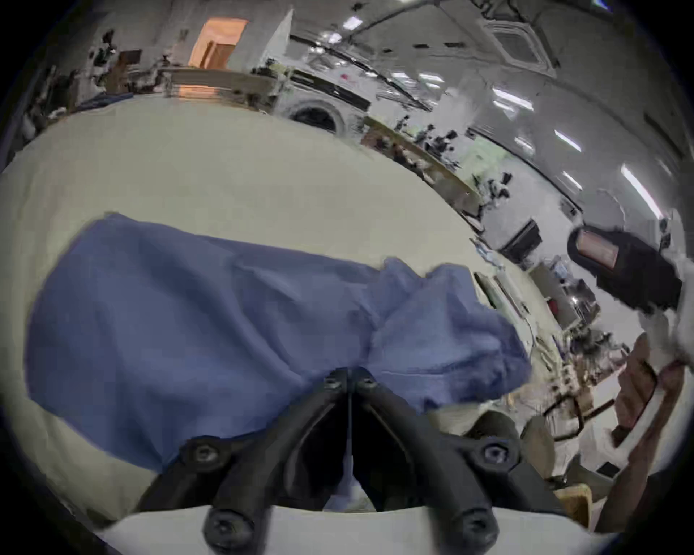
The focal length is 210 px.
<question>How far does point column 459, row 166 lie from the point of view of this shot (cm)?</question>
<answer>Estimated at 379.1 cm.</answer>
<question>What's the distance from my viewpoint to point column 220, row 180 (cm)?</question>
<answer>I'd say 20.3 cm.</answer>
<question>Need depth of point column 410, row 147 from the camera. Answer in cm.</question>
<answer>135.0 cm from the camera.</answer>
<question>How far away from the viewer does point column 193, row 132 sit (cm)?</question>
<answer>Maybe 25.9 cm.</answer>
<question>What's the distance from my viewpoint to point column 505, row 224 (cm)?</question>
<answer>Somewhere near 372.3 cm.</answer>
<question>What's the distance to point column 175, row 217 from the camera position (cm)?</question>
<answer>The depth is 14.0 cm.</answer>
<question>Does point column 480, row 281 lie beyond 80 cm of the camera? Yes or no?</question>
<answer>no</answer>
